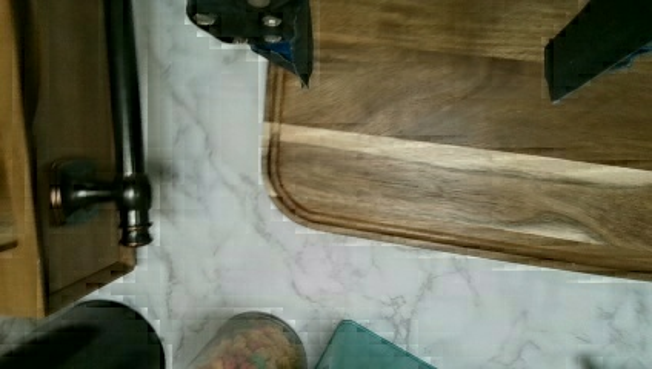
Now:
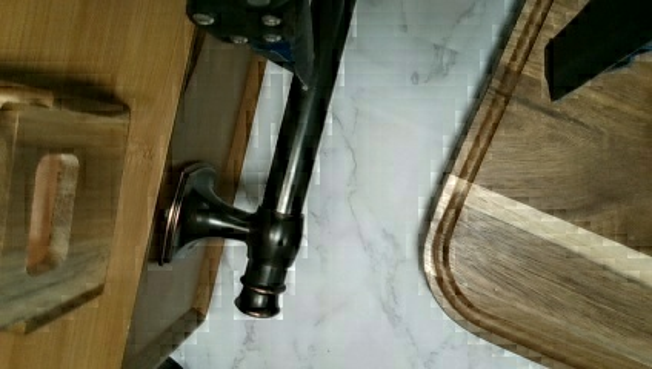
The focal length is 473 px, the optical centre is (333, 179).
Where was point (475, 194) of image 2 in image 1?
[286, 131]
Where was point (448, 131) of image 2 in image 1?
[261, 91]
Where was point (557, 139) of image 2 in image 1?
[328, 76]
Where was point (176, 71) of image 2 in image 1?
[18, 104]
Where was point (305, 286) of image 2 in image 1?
[198, 230]
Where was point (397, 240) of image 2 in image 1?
[251, 179]
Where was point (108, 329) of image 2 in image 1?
[29, 269]
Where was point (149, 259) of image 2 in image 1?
[44, 222]
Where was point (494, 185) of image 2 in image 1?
[296, 121]
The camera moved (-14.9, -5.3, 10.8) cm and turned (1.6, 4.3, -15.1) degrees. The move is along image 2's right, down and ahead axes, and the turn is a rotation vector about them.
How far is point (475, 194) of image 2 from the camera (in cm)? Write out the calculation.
In image 1: (286, 131)
Lens distortion: small
Corrected for the turn = (286, 131) rotated by (-1.6, -4.3, 15.1) degrees = (263, 128)
Shift in x = 263 - 475 = -212 px
Pixels from centre = 263 - 333 = -70 px
Depth = (focal length × move right - pixels from centre × move ahead) / shift = (473 × (-14.9) - (-70) × 10.8) / (-212) = (-7047.7 - (-756)) / (-212) = -6291.7 / (-212) = 29.7 cm
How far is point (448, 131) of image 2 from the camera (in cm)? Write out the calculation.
In image 1: (261, 91)
Lens distortion: small
Corrected for the turn = (261, 91) rotated by (-1.6, -4.3, 15.1) degrees = (249, 83)
Shift in x = 249 - 448 = -199 px
Pixels from centre = 249 - 333 = -84 px
Depth = (focal length × move right - pixels from centre × move ahead) / shift = (473 × (-14.9) - (-84) × 10.8) / (-199) = (-7047.7 - (-907.2)) / (-199) = -6140.5 / (-199) = 30.9 cm
